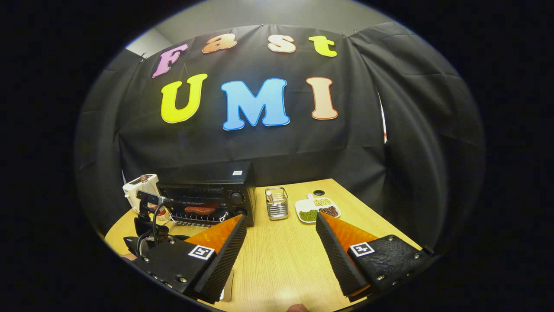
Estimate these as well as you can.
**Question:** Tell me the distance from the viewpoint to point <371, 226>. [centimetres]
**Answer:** 31.6

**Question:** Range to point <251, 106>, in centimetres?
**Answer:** 65.0

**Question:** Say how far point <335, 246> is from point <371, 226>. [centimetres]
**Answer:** 38.6

